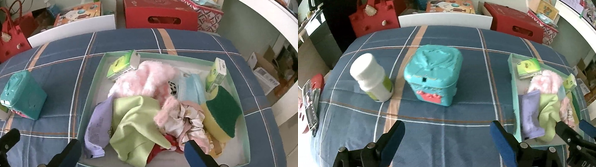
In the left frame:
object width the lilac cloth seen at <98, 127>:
1.3 inches
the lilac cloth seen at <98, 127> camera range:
6.8 inches
